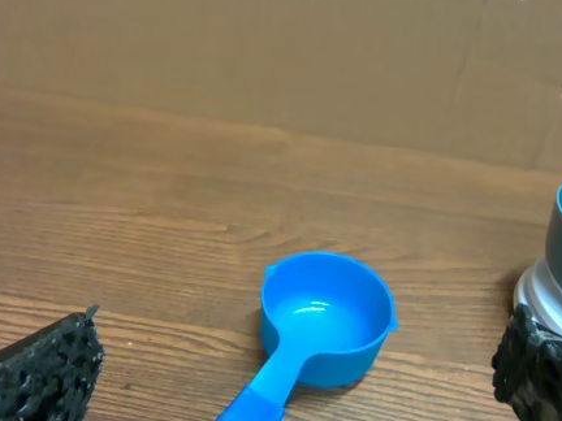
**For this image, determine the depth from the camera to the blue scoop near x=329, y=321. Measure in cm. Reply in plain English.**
Approximately 30.7cm.

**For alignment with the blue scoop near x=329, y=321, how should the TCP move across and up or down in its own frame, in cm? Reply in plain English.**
It's 1.7cm right and 15.0cm down.

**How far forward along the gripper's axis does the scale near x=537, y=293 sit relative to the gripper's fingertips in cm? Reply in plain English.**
About 18.2cm, forward only.

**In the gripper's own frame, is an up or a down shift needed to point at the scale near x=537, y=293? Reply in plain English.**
It's down in the gripper's frame.

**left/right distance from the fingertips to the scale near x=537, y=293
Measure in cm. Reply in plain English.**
I'd say 17.6cm right.

